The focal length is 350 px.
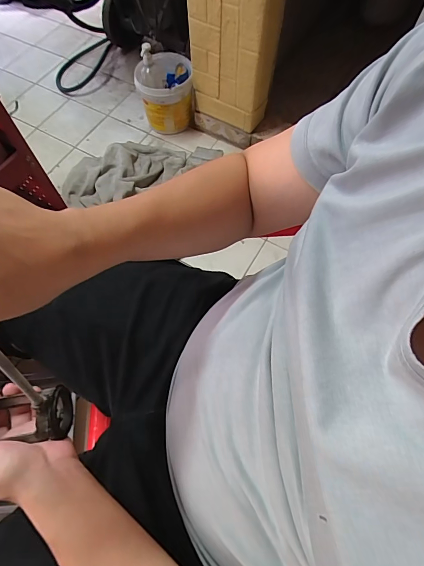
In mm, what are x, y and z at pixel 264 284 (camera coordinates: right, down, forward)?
(50, 1, 340)

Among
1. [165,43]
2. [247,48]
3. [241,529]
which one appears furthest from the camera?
[165,43]

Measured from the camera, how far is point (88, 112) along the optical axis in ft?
4.02

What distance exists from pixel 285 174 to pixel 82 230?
180mm

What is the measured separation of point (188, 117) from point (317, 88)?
68.6 centimetres

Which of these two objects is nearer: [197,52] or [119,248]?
[119,248]

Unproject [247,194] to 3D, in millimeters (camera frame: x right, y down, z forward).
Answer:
(33, -86, 337)

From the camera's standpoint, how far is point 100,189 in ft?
3.53

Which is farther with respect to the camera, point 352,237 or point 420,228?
point 352,237

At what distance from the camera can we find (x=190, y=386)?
1.041 ft

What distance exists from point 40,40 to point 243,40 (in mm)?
937

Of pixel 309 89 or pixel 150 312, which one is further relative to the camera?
pixel 309 89

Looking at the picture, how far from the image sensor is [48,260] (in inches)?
8.06

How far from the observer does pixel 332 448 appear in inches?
6.69

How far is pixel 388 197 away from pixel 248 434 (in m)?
0.18

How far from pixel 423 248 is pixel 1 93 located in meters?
1.52

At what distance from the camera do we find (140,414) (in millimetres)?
382

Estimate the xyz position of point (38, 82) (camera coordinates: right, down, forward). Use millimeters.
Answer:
(-658, -758, 1258)

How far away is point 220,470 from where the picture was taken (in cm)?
27.3

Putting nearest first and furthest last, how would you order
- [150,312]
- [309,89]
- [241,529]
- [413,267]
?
1. [413,267]
2. [241,529]
3. [150,312]
4. [309,89]

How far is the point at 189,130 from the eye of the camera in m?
1.24

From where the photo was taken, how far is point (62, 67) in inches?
49.60

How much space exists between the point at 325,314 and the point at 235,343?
0.368ft
